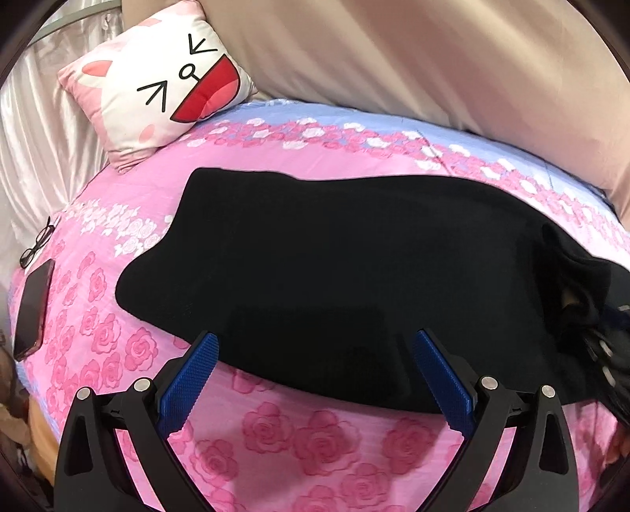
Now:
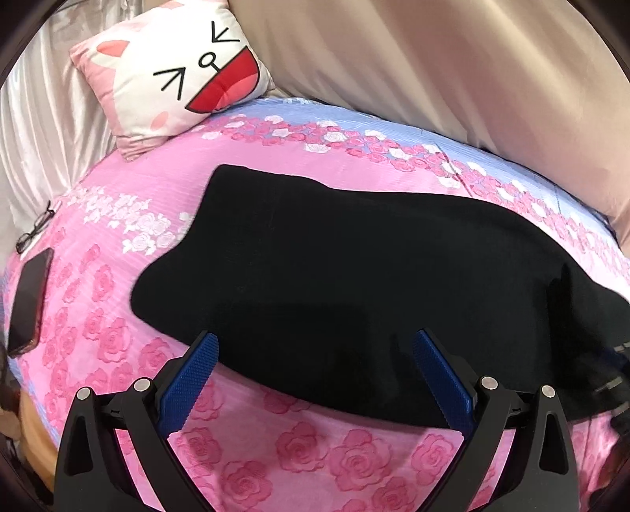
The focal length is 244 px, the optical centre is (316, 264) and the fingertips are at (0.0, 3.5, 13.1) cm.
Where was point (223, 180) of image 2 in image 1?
[198, 182]
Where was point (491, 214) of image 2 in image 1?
[473, 192]
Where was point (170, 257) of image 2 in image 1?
[151, 254]
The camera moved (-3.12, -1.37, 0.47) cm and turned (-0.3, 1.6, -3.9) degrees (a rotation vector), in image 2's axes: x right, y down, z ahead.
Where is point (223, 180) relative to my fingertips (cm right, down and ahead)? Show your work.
In image 1: (198, 182)
Lens distortion: too large to triangulate
Estimated depth ≈ 21.0 cm
Right of the camera ≈ -8.8 cm
Down from the camera ≈ -8.0 cm
From the fingertips = (right, down, depth) − fingertips = (-8.8, -8.0, 21.0) − (0.0, 3.5, 13.1) = (-8.8, -11.5, 7.9) cm
Between the fingers? no
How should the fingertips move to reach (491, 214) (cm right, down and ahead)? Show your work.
In image 1: (473, 192)
Lens distortion: too large to triangulate
Estimated depth ≈ 21.3 cm
Right of the camera ≈ 19.2 cm
Down from the camera ≈ -5.5 cm
From the fingertips = (right, down, depth) − fingertips = (19.2, -5.5, 21.3) − (0.0, 3.5, 13.1) = (19.2, -9.0, 8.2) cm
Between the fingers? no
